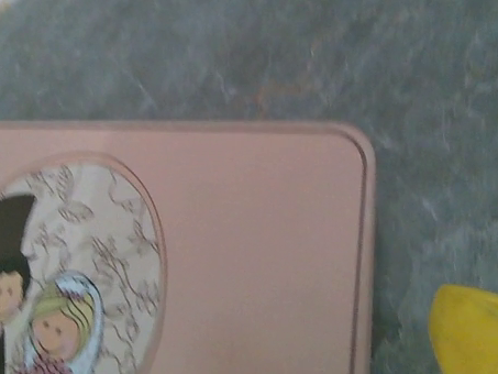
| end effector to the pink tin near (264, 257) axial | 1.8 inches |
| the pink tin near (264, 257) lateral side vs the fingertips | right |
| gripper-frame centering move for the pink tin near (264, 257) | right 0.7 inches, down 1.0 inches |
